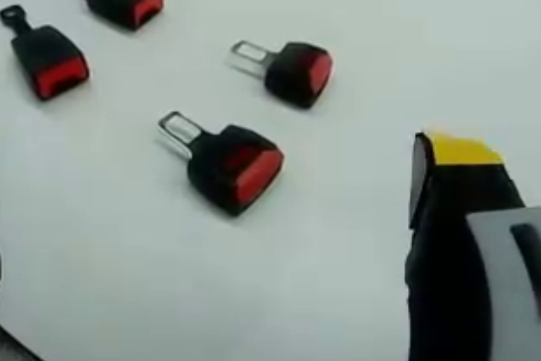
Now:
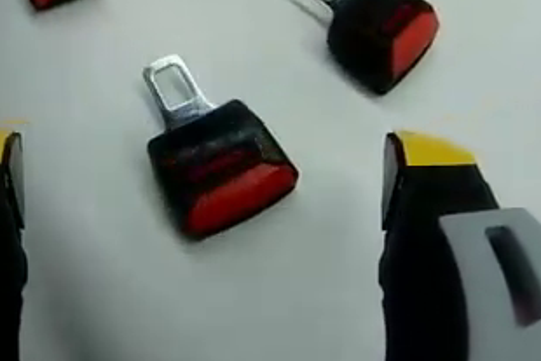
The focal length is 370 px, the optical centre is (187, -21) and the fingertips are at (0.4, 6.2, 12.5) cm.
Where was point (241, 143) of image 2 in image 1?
[248, 142]
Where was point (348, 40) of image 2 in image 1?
[280, 79]
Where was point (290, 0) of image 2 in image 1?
[230, 66]
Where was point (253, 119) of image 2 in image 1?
[248, 131]
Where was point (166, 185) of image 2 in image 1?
[206, 186]
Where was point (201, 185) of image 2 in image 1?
[235, 172]
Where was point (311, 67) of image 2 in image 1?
[257, 101]
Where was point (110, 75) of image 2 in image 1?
[126, 136]
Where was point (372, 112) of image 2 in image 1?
[307, 118]
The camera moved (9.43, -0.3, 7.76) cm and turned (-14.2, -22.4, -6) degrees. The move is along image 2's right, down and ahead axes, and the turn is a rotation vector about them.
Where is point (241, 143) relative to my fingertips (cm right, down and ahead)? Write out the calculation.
In image 1: (248, 142)
Lens distortion: large, but it mostly cancels out here
Corrected for the turn = (248, 142) rotated by (14.2, 22.4, 6) degrees = (389, 69)
Disparity in x = 389 - 241 = 148 px
Pixels from centre = 389 - 187 = 202 px
Depth = (focal length × move right - pixels from centre × move ahead) / disparity = (370 × 9.43 - 202 × 7.76) / 148 = (3489.1 - 1567.52) / 148 = 1921.58 / 148 = 13.0 cm
Right of the camera ≈ 2.1 cm
Down from the camera ≈ 6.3 cm
Offset = (right, down, depth) - fingertips = (2.1, 6.3, 13.0) - (0.4, 6.2, 12.5) = (1.7, 0.1, 0.5) cm
Between the fingers? yes
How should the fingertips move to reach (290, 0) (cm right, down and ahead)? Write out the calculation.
In image 1: (230, 66)
Lens distortion: small
Corrected for the turn = (230, 66) rotated by (14.2, 22.4, 6) degrees = (383, -11)
Disparity in x = 383 - 290 = 93 px
Pixels from centre = 383 - 187 = 196 px
Depth = (focal length × move right - pixels from centre × move ahead) / disparity = (370 × 9.43 - 196 × 7.76) / 93 = (3489.1 - 1520.96) / 93 = 1968.14 / 93 = 21.2 cm
Right of the camera ≈ 6.1 cm
Down from the camera ≈ 1.3 cm
Offset = (right, down, depth) - fingertips = (6.1, 1.3, 21.2) - (0.4, 6.2, 12.5) = (5.7, -4.9, 8.7) cm
Between the fingers? no
